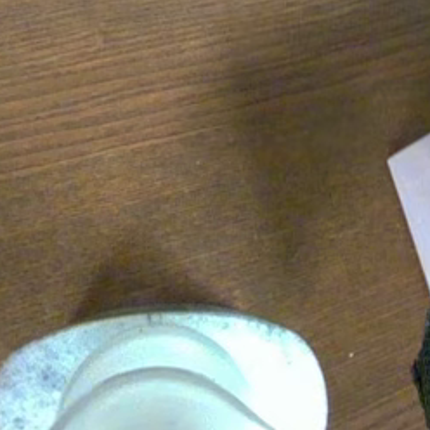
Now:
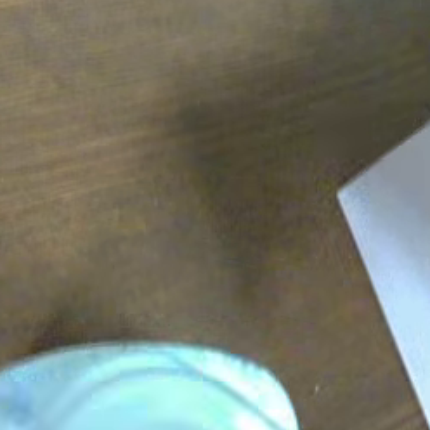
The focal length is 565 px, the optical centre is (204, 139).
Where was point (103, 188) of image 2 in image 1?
[146, 146]
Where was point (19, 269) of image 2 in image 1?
[63, 224]
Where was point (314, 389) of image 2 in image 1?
[349, 357]
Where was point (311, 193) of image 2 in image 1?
[360, 158]
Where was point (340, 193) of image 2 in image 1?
[391, 160]
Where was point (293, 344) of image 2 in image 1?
[331, 311]
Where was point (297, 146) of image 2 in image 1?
[349, 107]
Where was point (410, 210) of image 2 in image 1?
out of view
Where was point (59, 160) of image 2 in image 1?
[104, 117]
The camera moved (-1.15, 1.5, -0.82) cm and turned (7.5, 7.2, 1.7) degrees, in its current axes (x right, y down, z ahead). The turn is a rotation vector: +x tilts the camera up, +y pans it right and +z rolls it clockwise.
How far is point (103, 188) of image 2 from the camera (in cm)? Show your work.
In image 1: (146, 146)
Lens distortion: small
With the camera's turn undone = (146, 146) rotated by (-7.5, -7.2, -1.7) degrees = (73, 224)
Disparity in y = 224 - 188 = 36 px
Pixels from centre = 224 - 139 = 85 px
Depth = (focal length * move down - pixels from centre * move ahead) / disparity = (565 * 1.5 - 85 * (-0.82)) / 36 = (847.5 - (-69.7)) / 36 = 917.2 / 36 = 25.5 cm
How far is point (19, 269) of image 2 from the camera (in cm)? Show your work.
In image 1: (63, 224)
Lens distortion: small
With the camera's turn undone = (63, 224) rotated by (-7.5, -7.2, -1.7) degrees = (-17, 313)
Disparity in y = 313 - 269 = 44 px
Pixels from centre = 313 - 139 = 174 px
Depth = (focal length * move down - pixels from centre * move ahead) / disparity = (565 * 1.5 - 174 * (-0.82)) / 44 = (847.5 - (-142.68)) / 44 = 990.18 / 44 = 22.5 cm
